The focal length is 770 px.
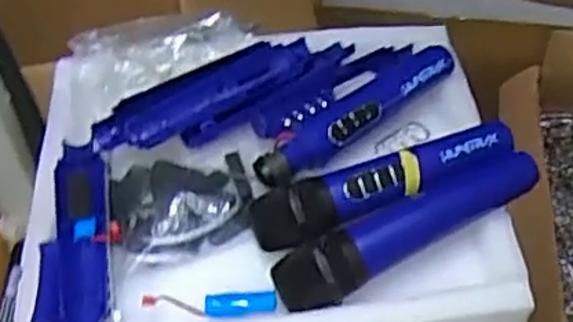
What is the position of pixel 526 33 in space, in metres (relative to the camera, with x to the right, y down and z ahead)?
(0.317, -0.168, 1.018)

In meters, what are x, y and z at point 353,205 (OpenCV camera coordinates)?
(0.048, 0.032, 0.550)

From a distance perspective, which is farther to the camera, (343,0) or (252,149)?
(343,0)

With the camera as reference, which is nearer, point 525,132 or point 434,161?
point 434,161

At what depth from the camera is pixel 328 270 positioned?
1.690 ft

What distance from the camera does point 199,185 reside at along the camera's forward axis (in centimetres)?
61.1

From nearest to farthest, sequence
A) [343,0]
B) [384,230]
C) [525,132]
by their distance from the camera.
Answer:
1. [384,230]
2. [525,132]
3. [343,0]

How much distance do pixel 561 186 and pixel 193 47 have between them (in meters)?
0.602

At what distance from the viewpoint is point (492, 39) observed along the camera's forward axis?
3.360ft

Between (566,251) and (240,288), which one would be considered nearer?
(240,288)

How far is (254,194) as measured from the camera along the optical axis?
23.19 inches

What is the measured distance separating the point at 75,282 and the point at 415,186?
0.253 meters

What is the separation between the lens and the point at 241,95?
63.3 cm

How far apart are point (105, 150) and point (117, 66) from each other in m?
0.089

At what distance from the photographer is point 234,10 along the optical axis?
1396 millimetres

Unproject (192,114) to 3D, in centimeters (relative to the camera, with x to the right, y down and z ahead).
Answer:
(-7.7, -3.8, 62.9)

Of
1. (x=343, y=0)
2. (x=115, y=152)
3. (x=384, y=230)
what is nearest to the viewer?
(x=384, y=230)

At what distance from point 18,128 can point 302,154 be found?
26.3cm

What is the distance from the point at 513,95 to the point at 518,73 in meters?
0.032

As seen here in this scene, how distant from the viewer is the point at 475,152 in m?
0.561

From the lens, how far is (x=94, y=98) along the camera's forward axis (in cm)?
64.7

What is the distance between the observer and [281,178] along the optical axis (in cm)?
59.1
